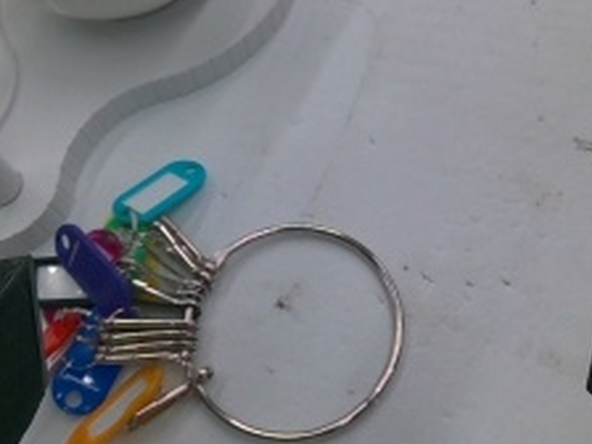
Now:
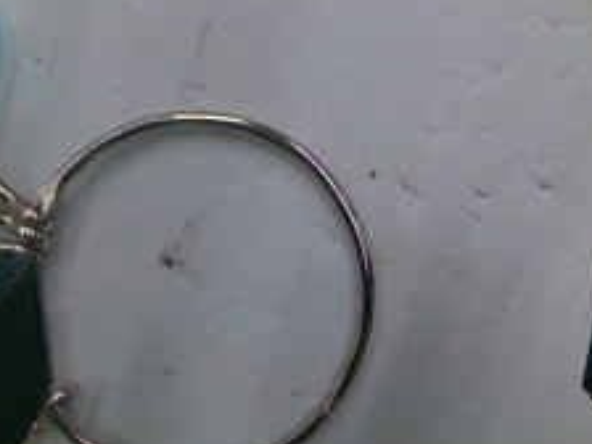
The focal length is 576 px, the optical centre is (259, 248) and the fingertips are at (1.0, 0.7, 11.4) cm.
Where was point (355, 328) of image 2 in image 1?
[391, 353]
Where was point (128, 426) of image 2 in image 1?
[239, 404]
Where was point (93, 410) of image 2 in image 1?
[219, 391]
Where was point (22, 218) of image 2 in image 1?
[203, 267]
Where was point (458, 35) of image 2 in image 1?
[454, 202]
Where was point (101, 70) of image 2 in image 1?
[259, 201]
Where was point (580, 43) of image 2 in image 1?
[521, 211]
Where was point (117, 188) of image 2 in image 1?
[257, 263]
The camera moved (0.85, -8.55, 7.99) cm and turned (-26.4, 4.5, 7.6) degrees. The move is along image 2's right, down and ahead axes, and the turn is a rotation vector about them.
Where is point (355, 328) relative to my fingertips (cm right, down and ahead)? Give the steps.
Match in image 1: (391, 353)
Lens distortion: small
With the camera's turn undone = (391, 353) rotated by (26.4, -4.5, -7.6) degrees = (341, 67)
Shift in y = 67 − 328 = -261 px
Pixels from centre = 67 − 248 = -181 px
Depth = (focal length × move down − pixels from centre × move ahead) / shift = (576 × (-8.55) − (-181) × 7.99) / (-261) = (-4924.8 − (-1446.19)) / (-261) = -3478.61 / (-261) = 13.3 cm
Right of the camera = (x − centre x) × depth / focal length = (355 − 259) × 13.3 / 576 = 2.2 cm
Down from the camera = (y − centre y) × depth / focal length = (328 − 248) × 13.3 / 576 = 1.8 cm
From the fingertips = (right, down, depth) − fingertips = (2.2, 1.8, 13.3) − (1.0, 0.7, 11.4) = (1.2, 1.1, 1.9) cm
Would the fingertips close on that exact spot? no
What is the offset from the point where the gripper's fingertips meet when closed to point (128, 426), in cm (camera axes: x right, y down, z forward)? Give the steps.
Match in image 1: (239, 404)
Lens distortion: small
With the camera's turn undone = (239, 404) rotated by (26.4, -4.5, -7.6) degrees = (196, 139)
Shift in y = 139 − 426 = -287 px
Pixels from centre = 139 − 248 = -109 px
Depth = (focal length × move down − pixels from centre × move ahead) / shift = (576 × (-8.55) − (-109) × 7.99) / (-287) = (-4924.8 − (-870.91)) / (-287) = -4053.89 / (-287) = 14.1 cm
Right of the camera = (x − centre x) × depth / focal length = (128 − 259) × 14.1 / 576 = -3.2 cm
Down from the camera = (y − centre y) × depth / focal length = (426 − 248) × 14.1 / 576 = 4.4 cm
From the fingertips = (right, down, depth) − fingertips = (-3.2, 4.4, 14.1) − (1.0, 0.7, 11.4) = (-4.2, 3.7, 2.7) cm
Would the fingertips close on that exact spot? no
